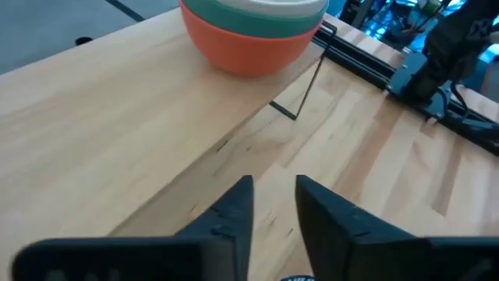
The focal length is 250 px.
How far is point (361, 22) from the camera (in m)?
1.970
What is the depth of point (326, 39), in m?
0.644
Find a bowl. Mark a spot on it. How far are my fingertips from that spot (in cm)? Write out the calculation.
Where the fingertips would meet: pixel (275, 187), depth ≈ 11.0 cm
Bowl: pixel (248, 55), depth ≈ 24.1 cm
Ahead = object depth − fingertip depth = 24.1 − 11.0 = 13.1 cm
Right of the fingertips ≈ -1.3 cm
Down from the fingertips ≈ -10.3 cm
Distance = √(ahead² + right² + down²) = √(13.1² + (-1.3)² + (-10.3)²) = 16.7 cm
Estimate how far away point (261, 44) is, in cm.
22.8
